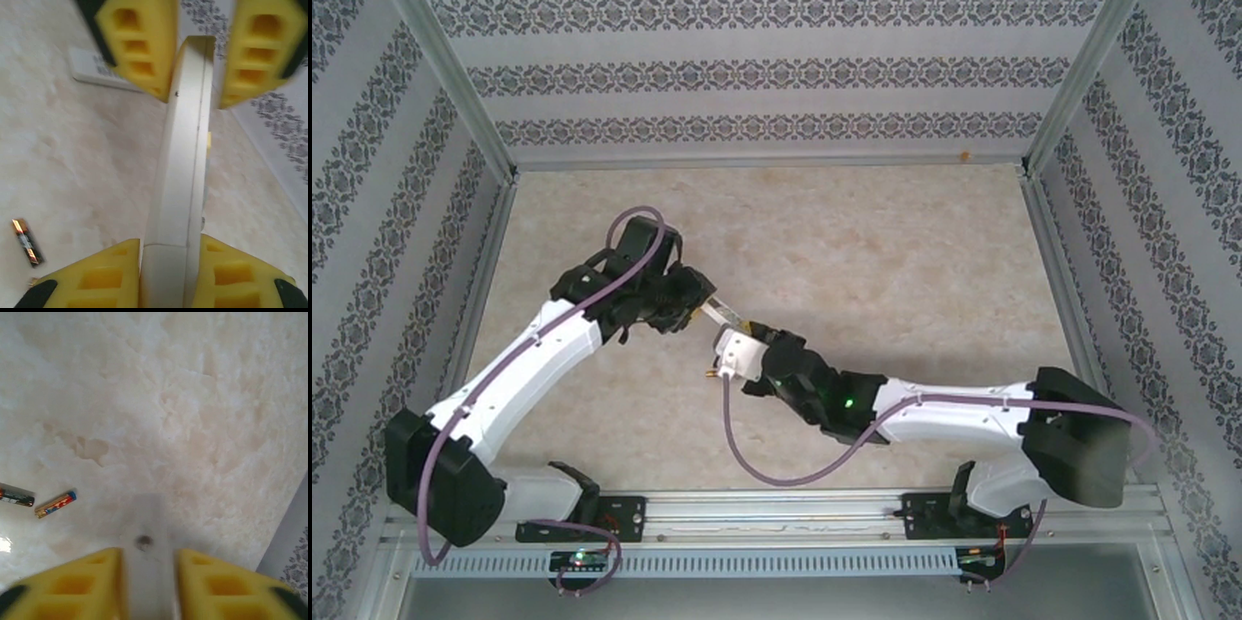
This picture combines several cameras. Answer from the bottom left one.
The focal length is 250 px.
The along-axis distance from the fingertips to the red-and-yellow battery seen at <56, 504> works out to 14.2 cm.
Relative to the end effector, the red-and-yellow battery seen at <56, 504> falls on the left.
